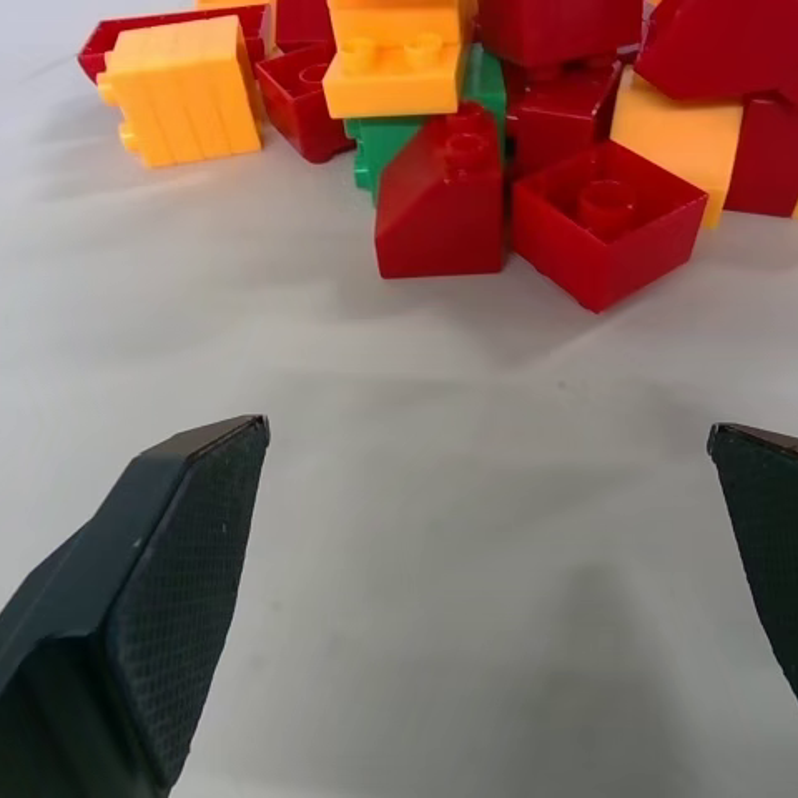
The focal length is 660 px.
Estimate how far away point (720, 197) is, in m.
0.169
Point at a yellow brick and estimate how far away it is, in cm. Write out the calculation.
Pixel: (396, 59)
Edges: (323, 79), (462, 73)
Size in pixels = sqrt((462 - 323)^2 + (79 - 73)^2) = 139 px
Actual size: about 3.4 cm
Distance from the camera = focal length * actual size / size in pixels = 660 * 3.4 / 139 = 16.1 cm
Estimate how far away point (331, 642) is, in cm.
11.1
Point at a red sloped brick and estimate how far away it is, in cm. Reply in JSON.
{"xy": [441, 200], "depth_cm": 15.7}
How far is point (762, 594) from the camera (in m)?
0.086
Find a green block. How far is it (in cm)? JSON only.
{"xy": [384, 147], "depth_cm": 17.7}
